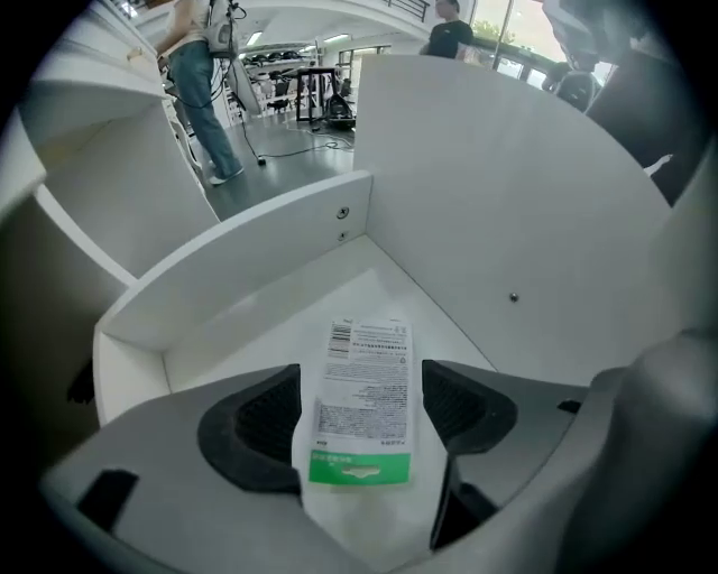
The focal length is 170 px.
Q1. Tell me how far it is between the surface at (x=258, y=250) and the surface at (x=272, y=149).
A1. ~168 cm

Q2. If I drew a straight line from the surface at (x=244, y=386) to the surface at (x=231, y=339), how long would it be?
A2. ~13 cm

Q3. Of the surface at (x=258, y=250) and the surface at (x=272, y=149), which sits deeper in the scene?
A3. the surface at (x=272, y=149)

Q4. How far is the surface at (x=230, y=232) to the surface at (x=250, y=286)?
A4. ~6 cm

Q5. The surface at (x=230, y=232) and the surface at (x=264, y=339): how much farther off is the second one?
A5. ~4 cm

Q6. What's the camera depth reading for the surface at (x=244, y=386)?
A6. ~5 cm

